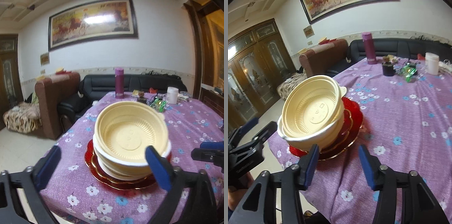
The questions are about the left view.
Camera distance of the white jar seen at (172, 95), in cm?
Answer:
63.2 centimeters
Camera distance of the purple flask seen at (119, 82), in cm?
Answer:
71.5 centimeters
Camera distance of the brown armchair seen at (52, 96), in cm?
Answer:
123.9 centimeters
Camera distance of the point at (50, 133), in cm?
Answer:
136.5 centimeters
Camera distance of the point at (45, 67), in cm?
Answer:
197.9 centimeters
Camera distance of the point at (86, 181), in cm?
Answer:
18.5 centimeters
